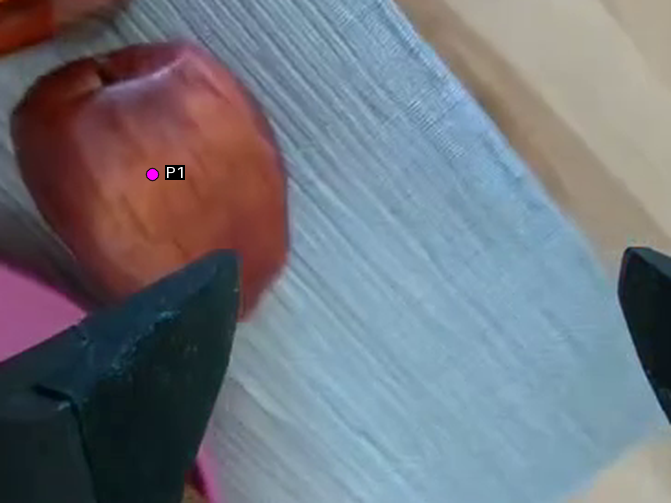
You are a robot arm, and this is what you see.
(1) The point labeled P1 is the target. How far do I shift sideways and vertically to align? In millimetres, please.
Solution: left by 63 and up by 10
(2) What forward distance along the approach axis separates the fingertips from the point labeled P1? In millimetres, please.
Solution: 30
